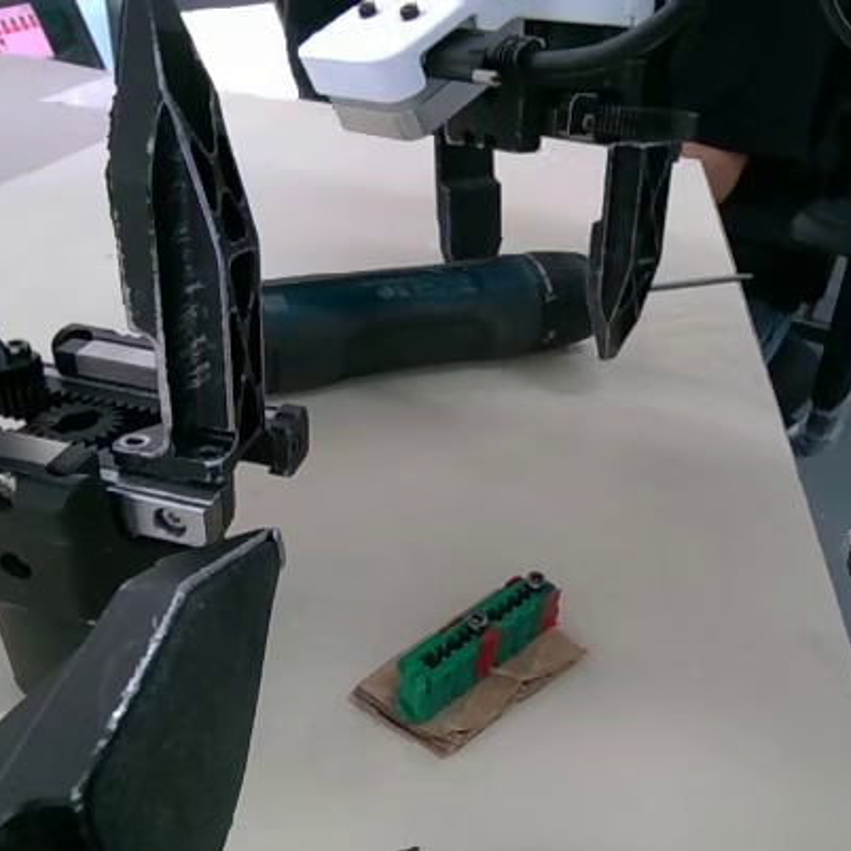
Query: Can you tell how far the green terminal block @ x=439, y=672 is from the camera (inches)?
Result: 7.3 inches
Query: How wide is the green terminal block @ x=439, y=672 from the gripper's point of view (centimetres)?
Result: 1.5 centimetres
